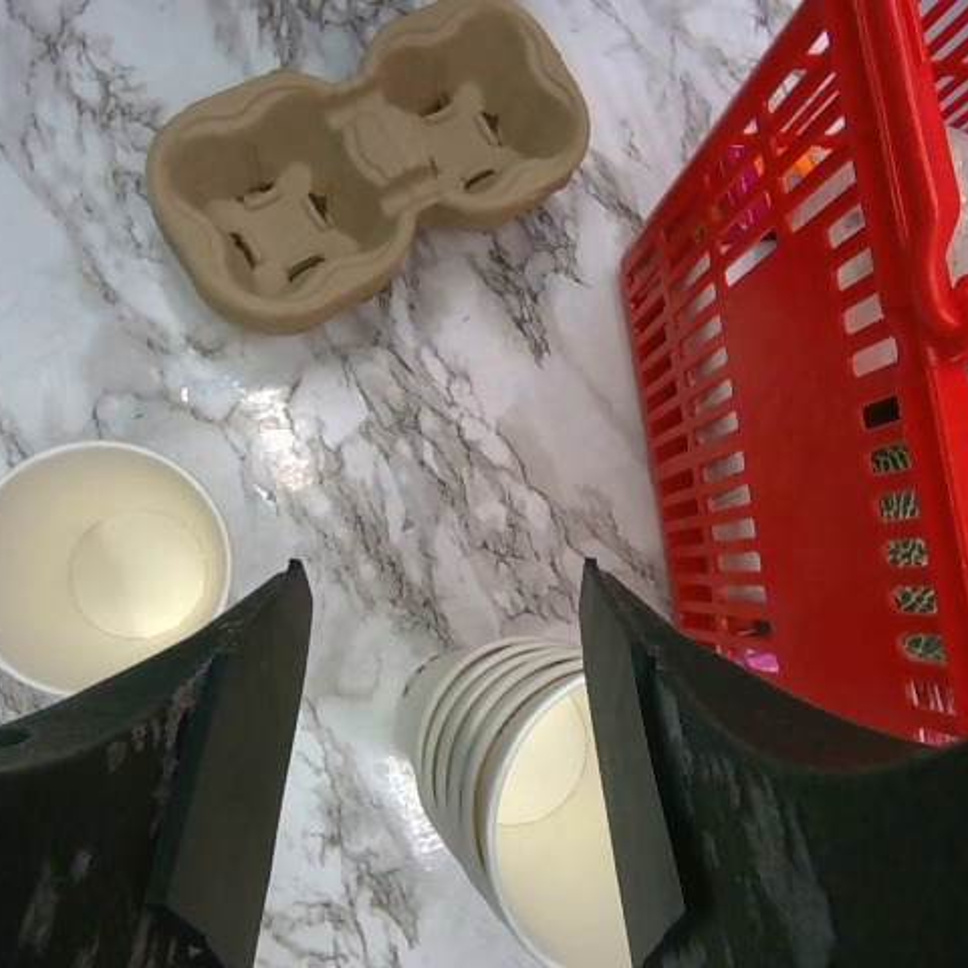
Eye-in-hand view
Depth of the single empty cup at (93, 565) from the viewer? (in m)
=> around 0.370 m
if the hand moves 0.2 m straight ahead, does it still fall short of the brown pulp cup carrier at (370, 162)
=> yes
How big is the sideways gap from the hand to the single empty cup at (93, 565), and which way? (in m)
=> left: 0.172 m
